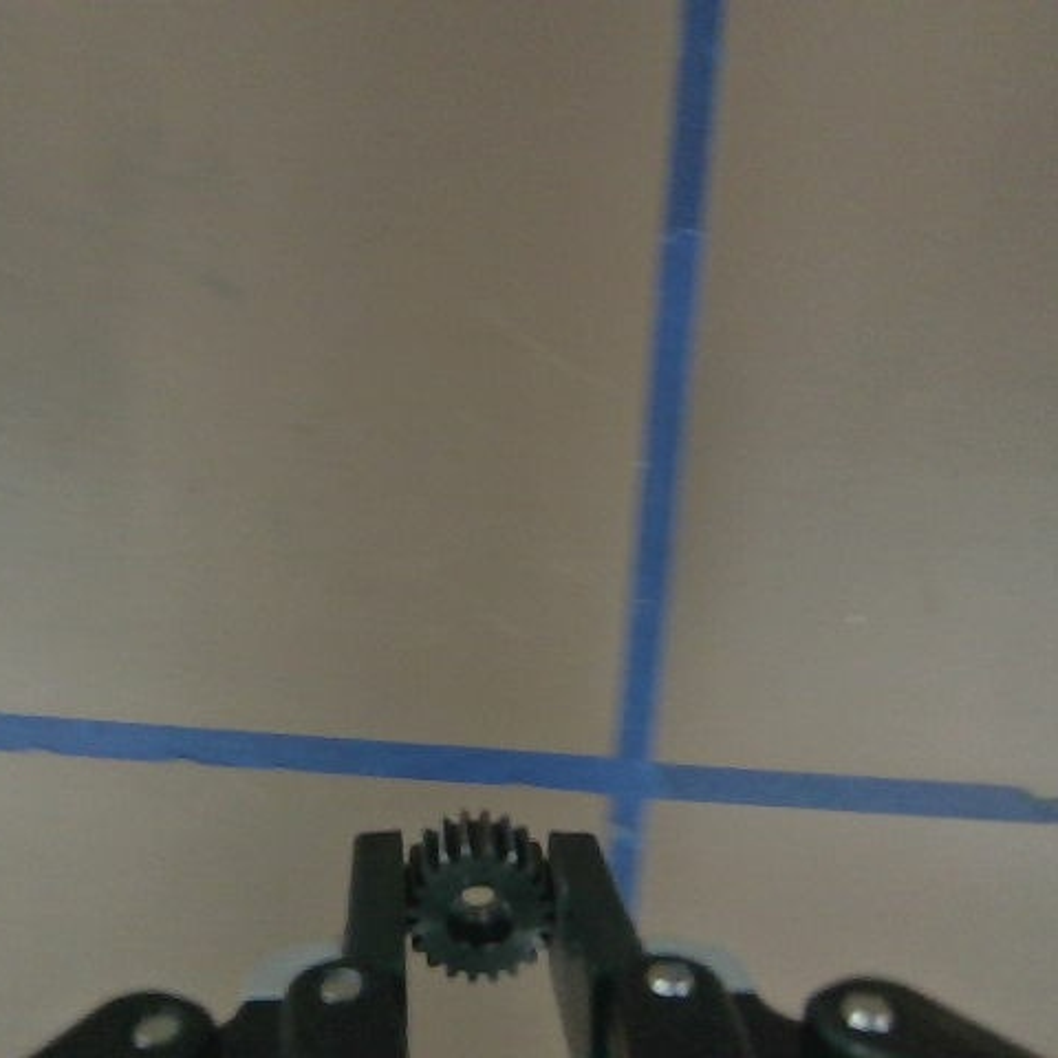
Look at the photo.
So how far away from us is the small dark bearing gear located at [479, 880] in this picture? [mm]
140 mm
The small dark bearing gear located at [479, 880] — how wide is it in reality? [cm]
1.8 cm
